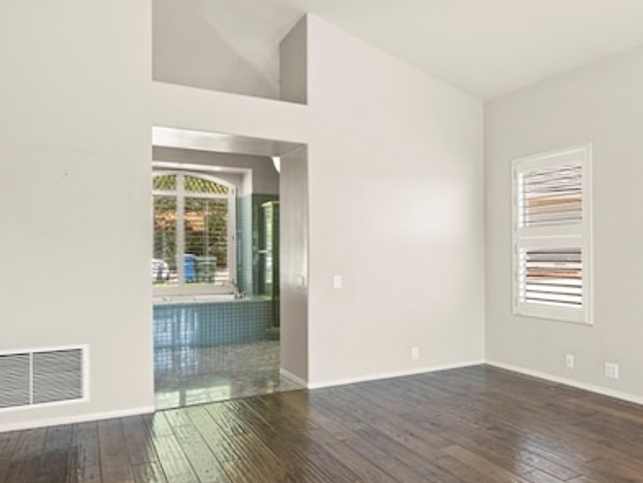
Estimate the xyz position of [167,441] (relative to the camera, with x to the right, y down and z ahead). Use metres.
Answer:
(-1.01, 1.34, 3.76)

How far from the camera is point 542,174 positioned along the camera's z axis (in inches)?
198

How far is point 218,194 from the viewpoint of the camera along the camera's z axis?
352 inches

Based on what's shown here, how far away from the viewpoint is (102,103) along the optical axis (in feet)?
14.4

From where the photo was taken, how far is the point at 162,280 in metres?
8.60

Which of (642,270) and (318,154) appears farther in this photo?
(318,154)

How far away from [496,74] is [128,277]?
3.84 metres

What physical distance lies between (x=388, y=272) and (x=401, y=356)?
0.87m

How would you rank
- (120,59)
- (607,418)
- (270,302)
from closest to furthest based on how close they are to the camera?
(607,418)
(120,59)
(270,302)

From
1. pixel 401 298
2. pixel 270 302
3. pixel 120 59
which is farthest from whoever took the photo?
pixel 270 302

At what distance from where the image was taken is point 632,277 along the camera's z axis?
4.10m

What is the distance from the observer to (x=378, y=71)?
17.7 ft

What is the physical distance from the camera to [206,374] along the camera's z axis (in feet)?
19.0

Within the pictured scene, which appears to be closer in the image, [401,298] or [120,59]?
[120,59]

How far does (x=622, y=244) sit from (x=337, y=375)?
9.26 ft

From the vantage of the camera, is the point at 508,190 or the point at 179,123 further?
the point at 508,190

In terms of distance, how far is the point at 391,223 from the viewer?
5.40 metres

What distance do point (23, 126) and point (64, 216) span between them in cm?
69

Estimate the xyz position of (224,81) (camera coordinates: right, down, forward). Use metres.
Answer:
(-1.04, -1.79, 6.20)

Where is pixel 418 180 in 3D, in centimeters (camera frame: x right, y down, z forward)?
(103, -64, 554)

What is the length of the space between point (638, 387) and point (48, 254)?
4.71m

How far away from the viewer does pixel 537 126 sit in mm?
5055

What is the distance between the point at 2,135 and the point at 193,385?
2.63 metres
